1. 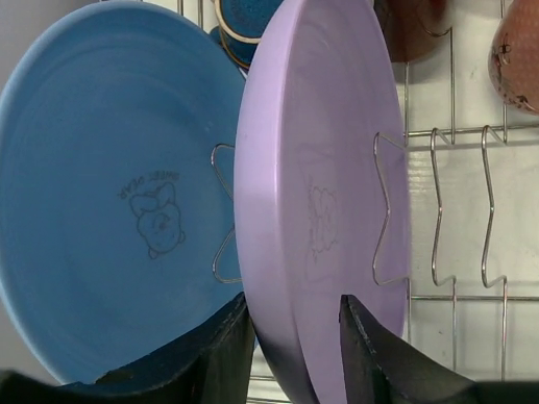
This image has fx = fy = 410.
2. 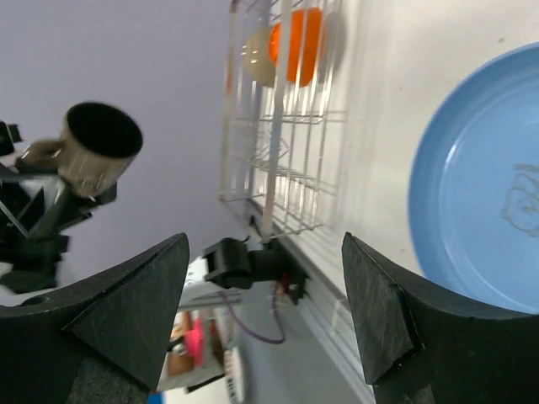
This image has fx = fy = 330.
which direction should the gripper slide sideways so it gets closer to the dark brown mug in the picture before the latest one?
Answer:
Right.
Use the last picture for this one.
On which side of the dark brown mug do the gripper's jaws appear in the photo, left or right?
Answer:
Right.
